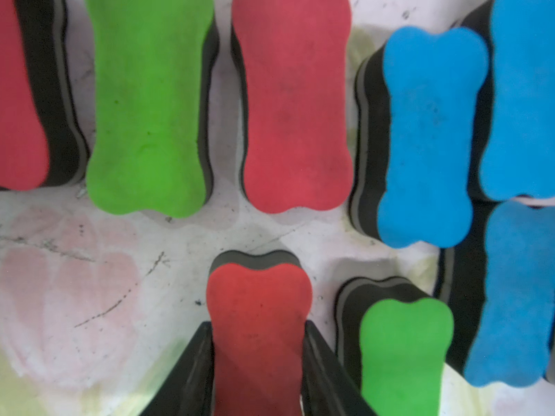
(1) Report fingertip-to-red eraser near (257, 306) range. Report lengths in cm. Return JSON.
Solution: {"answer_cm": 2.1}
(2) Report fingertip-to-green eraser near (404, 353) range. Report lengths in cm. Return JSON.
Solution: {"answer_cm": 5.8}
